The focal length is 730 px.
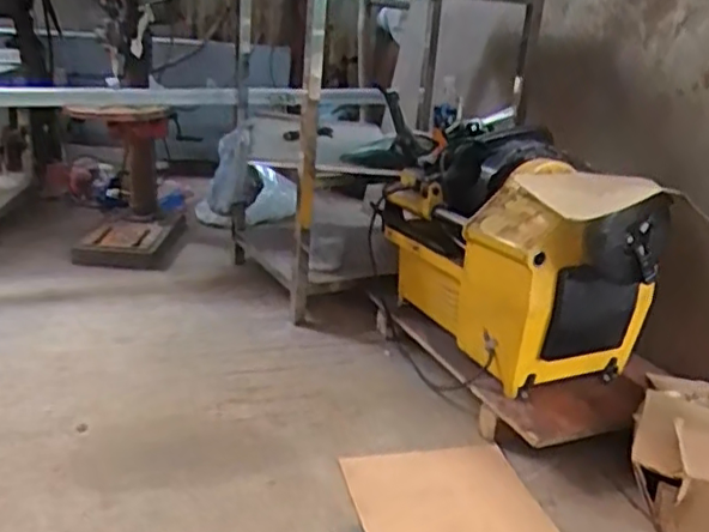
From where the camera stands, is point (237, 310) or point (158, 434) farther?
point (237, 310)

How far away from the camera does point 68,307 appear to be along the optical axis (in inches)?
71.72

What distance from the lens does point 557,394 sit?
52.76 inches

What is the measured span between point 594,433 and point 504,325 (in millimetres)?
249

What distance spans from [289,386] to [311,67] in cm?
72.0

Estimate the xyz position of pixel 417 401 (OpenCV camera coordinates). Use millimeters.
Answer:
(119, 257, 1383)

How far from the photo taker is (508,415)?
130.1 cm

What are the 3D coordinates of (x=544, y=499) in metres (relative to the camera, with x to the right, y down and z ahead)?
(0.323, 0.396, 1.242)

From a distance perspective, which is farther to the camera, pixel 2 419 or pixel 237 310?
pixel 237 310

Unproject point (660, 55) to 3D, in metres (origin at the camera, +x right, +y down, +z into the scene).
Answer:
(0.724, -0.497, 1.728)

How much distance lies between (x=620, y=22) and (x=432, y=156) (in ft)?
1.933

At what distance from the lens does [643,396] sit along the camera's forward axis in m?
1.322

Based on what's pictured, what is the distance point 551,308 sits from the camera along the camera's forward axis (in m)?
1.297

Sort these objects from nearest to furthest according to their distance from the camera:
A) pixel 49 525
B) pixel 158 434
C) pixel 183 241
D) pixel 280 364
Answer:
pixel 49 525, pixel 158 434, pixel 280 364, pixel 183 241

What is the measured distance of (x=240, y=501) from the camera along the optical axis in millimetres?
1166

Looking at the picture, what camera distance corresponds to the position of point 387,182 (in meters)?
1.685

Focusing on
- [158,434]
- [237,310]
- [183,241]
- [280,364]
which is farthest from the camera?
[183,241]

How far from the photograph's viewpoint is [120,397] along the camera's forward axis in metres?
1.439

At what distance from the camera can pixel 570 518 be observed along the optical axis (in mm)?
1204

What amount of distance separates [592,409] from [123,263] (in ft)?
4.413

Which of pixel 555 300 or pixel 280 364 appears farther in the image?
pixel 280 364

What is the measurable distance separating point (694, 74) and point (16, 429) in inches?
61.91

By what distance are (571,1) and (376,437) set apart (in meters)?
1.224
